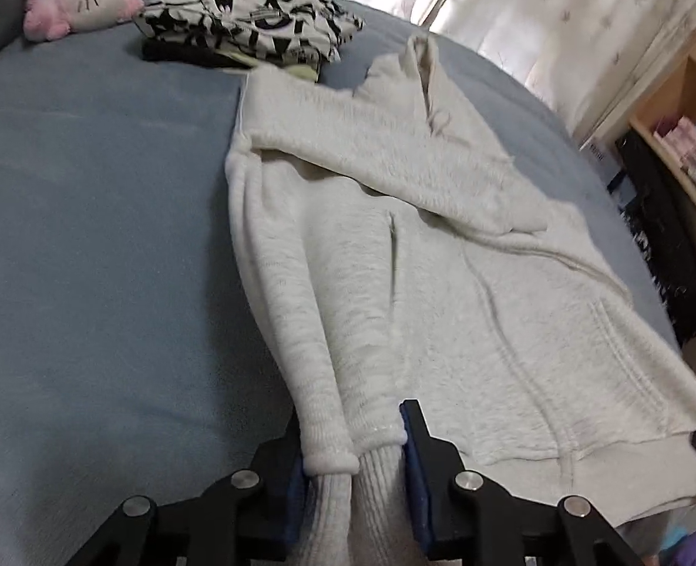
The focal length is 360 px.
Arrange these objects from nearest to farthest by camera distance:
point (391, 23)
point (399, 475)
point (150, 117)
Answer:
point (399, 475)
point (150, 117)
point (391, 23)

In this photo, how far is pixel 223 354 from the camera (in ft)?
0.670

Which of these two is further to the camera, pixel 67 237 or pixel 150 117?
pixel 150 117

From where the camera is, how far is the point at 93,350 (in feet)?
0.560

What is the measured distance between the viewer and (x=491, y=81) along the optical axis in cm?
92.6

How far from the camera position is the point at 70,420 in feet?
0.461

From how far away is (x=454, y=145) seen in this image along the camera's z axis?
1.524ft

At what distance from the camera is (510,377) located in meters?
0.265

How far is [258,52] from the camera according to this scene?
1.399ft

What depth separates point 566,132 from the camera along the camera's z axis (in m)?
1.034

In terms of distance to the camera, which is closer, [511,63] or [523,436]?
[523,436]

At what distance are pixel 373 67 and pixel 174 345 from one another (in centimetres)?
55.8

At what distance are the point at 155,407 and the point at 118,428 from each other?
0.025 metres

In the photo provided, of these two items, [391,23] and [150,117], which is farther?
[391,23]

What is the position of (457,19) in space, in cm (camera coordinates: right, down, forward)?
(40.2, -101.0, 106.9)

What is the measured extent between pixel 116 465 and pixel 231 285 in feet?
0.448

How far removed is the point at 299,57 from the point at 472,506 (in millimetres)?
531

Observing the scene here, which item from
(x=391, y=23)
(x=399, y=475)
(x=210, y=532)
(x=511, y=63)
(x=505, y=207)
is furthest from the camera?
(x=511, y=63)

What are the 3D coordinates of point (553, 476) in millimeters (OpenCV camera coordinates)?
(148, 134, 202)

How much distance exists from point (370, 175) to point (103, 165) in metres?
0.239

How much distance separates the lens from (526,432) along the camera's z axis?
23.2 centimetres

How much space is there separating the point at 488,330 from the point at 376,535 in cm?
23.5

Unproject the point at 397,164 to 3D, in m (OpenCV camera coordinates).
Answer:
(0.051, -0.124, 0.365)
